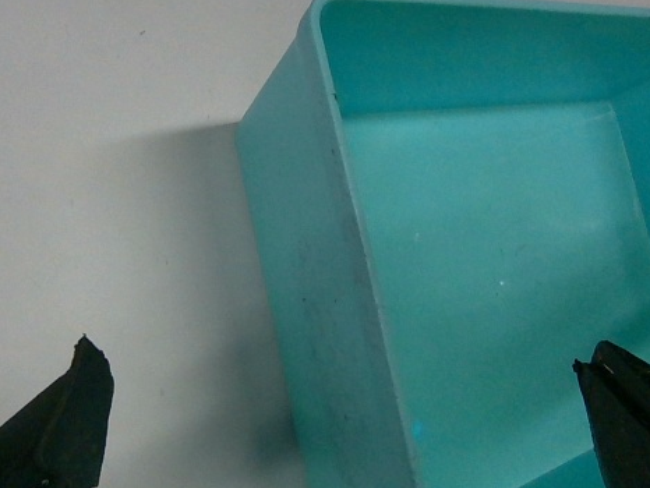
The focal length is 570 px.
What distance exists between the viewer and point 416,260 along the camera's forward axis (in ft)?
0.995

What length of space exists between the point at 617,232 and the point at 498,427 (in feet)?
0.573

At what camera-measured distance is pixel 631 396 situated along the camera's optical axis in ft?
0.291

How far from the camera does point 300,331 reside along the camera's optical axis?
23.1cm

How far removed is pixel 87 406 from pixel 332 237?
108 millimetres

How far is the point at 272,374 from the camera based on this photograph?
254mm

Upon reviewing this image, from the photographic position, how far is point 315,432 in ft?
0.780

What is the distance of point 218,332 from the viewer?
9.67 inches

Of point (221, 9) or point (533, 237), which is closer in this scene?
point (221, 9)

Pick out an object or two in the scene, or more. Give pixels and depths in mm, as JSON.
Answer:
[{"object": "bin", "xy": [334, 273], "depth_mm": 188}]

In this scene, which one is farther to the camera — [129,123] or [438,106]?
[438,106]

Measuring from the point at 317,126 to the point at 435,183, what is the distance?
0.510 ft

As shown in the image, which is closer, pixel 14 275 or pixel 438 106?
pixel 14 275

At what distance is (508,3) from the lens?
21.7 cm

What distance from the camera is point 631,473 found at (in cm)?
8.8

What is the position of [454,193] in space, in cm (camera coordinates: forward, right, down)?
(32.5, 7.3, -2.9)

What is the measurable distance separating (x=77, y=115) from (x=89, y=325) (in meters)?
0.089

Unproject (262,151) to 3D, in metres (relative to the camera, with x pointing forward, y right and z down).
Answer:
(0.237, -0.026, -0.039)
